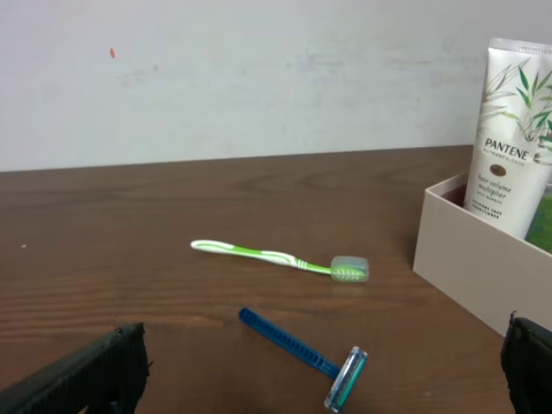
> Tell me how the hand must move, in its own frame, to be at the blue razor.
right: 19 mm, down: 146 mm, forward: 110 mm
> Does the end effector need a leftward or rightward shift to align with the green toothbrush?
right
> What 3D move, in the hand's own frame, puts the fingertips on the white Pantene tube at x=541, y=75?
right: 153 mm, up: 42 mm, forward: 196 mm
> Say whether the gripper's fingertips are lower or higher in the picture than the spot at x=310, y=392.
higher
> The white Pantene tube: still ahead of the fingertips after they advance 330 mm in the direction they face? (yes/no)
no
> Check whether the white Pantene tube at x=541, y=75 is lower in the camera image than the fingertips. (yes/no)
no
